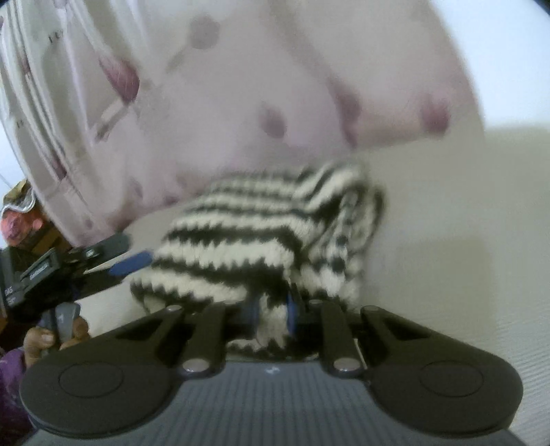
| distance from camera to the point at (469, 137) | 299 millimeters. |
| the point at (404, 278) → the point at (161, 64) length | 565 millimeters. |
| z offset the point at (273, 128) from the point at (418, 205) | 224 millimeters. |
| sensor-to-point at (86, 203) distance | 740 millimeters. |
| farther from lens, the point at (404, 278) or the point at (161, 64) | The point at (161, 64). |
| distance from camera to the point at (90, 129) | 591 millimeters. |
